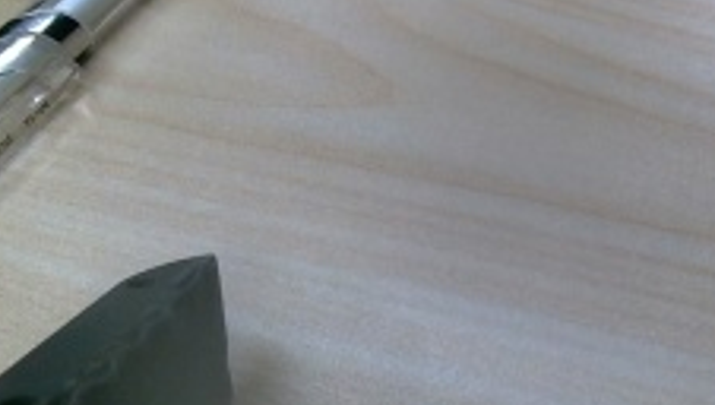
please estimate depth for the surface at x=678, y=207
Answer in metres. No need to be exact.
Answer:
The surface at x=678, y=207 appears at a camera distance of 0.11 metres.
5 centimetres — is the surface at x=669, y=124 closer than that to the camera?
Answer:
no
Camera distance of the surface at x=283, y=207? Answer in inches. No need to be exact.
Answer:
Along the camera's viewing axis, the surface at x=283, y=207 is 5 inches out.
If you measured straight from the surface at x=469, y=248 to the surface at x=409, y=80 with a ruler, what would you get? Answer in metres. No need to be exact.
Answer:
The real-world distance between the surface at x=469, y=248 and the surface at x=409, y=80 is approximately 0.04 metres.
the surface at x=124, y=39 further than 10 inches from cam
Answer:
no
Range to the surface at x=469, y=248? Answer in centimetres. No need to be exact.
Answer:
Looking through the camera, the surface at x=469, y=248 is about 11 centimetres away.
